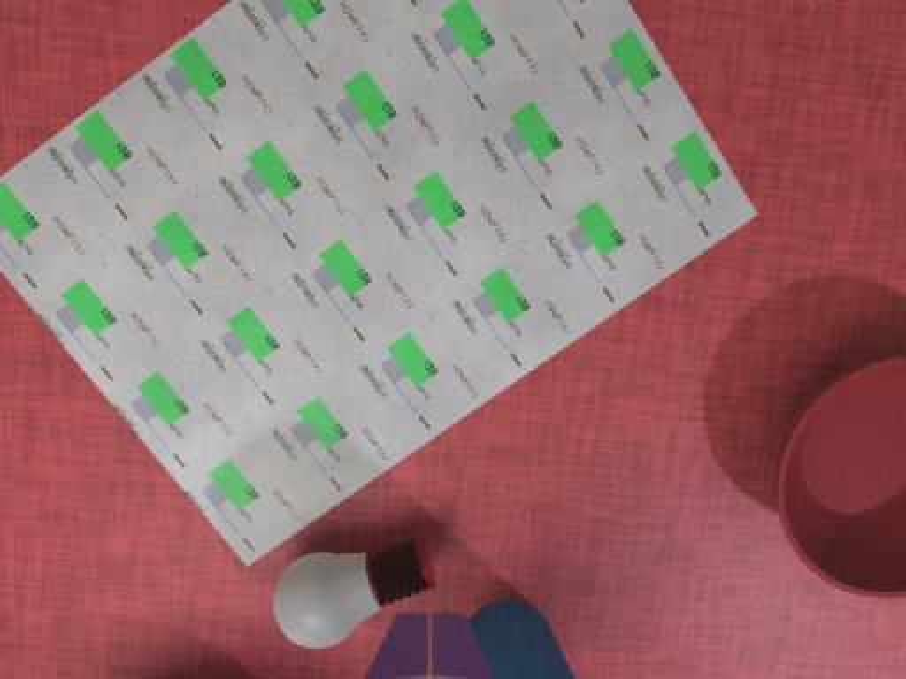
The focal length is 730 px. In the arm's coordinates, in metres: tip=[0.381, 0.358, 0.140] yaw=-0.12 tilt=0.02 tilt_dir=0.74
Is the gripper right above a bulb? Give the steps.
Bulb: pixel (347, 589)
Spot straight below the gripper: (427, 380)
Offset right in the image ~ -0.035 m
Offset up in the image ~ -0.088 m
Image right, in the arm's axes = (cos(yaw), sin(yaw)) = (cos(-0.12), sin(-0.12)) = (0.993, -0.120)
Image up, in the arm's axes = (-sin(yaw), cos(yaw)) = (0.120, 0.993)
Move = offset right * image right + offset up * image up = -0.035 * (0.993, -0.120) + (-0.088) * (0.120, 0.993) = (-0.045, -0.083) m
Goal = tip + move = (0.381, 0.358) + (-0.045, -0.083) = (0.336, 0.275) m
Length of the move = sqrt((-0.045)**2 + (-0.083)**2) = 0.094 m
Lined up (within 0.02 m)? 0.094 >= 0.02, so no
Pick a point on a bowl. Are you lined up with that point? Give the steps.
Bowl: pixel (850, 481)
Spot straight below the gripper: (427, 380)
Offset right in the image ~ 0.209 m
Offset up in the image ~ -0.049 m
Image right, in the arm's axes = (cos(yaw), sin(yaw)) = (cos(-0.12), sin(-0.12)) = (0.993, -0.120)
Image up, in the arm's axes = (-sin(yaw), cos(yaw)) = (0.120, 0.993)
Move = offset right * image right + offset up * image up = 0.209 * (0.993, -0.120) + (-0.049) * (0.120, 0.993) = (0.202, -0.074) m
Goal = tip + move = (0.381, 0.358) + (0.202, -0.074) = (0.583, 0.284) m
Length of the move = sqrt(0.202**2 + (-0.074)**2) = 0.215 m
Lined up (within 0.02 m)? 0.215 >= 0.02, so no
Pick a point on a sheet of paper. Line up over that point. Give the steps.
Sheet of paper: pixel (354, 230)
Spot straight below the gripper: (427, 380)
Offset right in the image ~ -0.033 m
Offset up in the image ~ 0.071 m
Image right, in the arm's axes = (cos(yaw), sin(yaw)) = (cos(-0.12), sin(-0.12)) = (0.993, -0.120)
Image up, in the arm's axes = (-sin(yaw), cos(yaw)) = (0.120, 0.993)
Move = offset right * image right + offset up * image up = -0.033 * (0.993, -0.120) + 0.071 * (0.120, 0.993) = (-0.024, 0.074) m
Goal = tip + move = (0.381, 0.358) + (-0.024, 0.074) = (0.357, 0.432) m
Length of the move = sqrt((-0.024)**2 + 0.074**2) = 0.078 m
Lined up before moving (within 0.02 m)? 0.078 >= 0.02, so no
